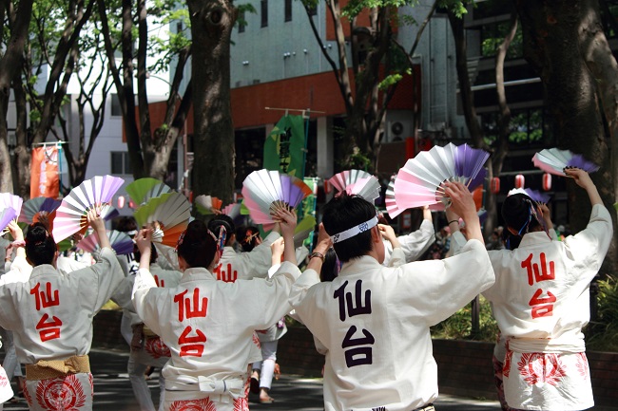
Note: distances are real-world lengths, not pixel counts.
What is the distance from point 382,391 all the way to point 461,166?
1.35 m

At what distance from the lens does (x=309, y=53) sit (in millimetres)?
39094

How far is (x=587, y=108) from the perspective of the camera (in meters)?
11.6

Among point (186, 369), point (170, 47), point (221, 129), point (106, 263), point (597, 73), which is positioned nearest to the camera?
point (186, 369)

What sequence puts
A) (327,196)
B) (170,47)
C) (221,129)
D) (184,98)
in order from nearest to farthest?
(221,129), (184,98), (170,47), (327,196)

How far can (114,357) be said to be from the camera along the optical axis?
16.3 meters

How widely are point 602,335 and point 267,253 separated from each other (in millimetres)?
4198

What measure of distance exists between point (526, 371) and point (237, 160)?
3436 cm

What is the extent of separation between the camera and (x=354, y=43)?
2169cm

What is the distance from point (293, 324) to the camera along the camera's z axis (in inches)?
557

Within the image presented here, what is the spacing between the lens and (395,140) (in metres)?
32.7

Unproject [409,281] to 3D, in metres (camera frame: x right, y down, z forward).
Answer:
(0.44, 0.34, 4.63)

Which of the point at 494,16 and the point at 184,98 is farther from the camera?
the point at 494,16

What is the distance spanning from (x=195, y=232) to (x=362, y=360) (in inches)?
65.3

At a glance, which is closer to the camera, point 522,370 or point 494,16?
point 522,370

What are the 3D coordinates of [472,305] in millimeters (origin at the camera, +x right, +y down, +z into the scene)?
(1893, 1159, 12117)

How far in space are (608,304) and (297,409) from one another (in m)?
3.42

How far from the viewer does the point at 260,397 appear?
11.3m

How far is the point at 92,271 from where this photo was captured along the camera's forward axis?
740cm

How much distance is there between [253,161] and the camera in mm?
40250

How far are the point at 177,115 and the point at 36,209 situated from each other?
9.46 meters

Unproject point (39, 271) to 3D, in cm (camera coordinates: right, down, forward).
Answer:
(-191, 47, 741)

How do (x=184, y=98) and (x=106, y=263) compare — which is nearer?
(x=106, y=263)
